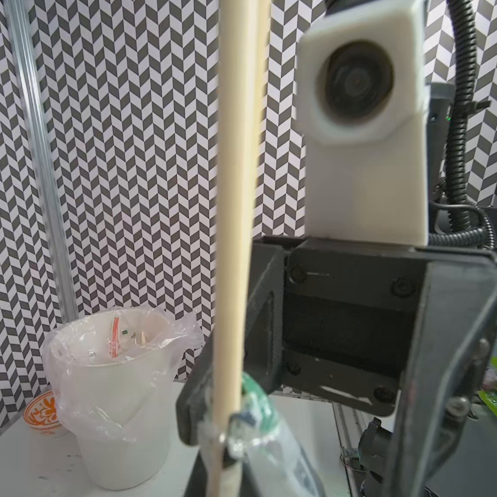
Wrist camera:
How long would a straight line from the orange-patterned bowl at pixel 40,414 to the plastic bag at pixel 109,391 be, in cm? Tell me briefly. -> Best guess: 28.5cm.
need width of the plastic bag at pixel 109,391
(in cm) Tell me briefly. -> Around 18.8cm across.
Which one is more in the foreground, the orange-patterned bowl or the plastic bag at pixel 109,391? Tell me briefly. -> The plastic bag is nearer the lens.
